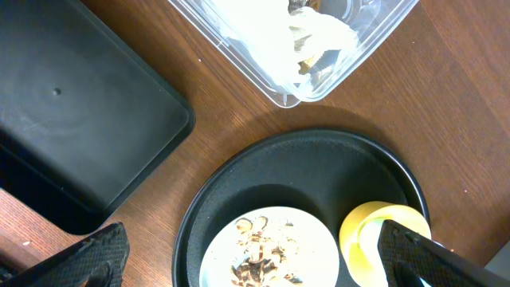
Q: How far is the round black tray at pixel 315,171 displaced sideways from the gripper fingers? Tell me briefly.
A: 80mm right, approximately.
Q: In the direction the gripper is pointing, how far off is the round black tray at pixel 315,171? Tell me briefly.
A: 225mm or so.
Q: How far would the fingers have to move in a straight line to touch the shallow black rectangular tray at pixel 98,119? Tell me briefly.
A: Something like 272mm.
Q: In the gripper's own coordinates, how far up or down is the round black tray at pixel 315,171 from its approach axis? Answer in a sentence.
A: Shift 113mm down.
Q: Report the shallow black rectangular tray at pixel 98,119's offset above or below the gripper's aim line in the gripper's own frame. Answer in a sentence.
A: Go 31mm down.
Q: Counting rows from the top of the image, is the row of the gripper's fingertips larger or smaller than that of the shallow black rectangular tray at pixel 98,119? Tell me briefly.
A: The row number is larger for the gripper's fingertips.
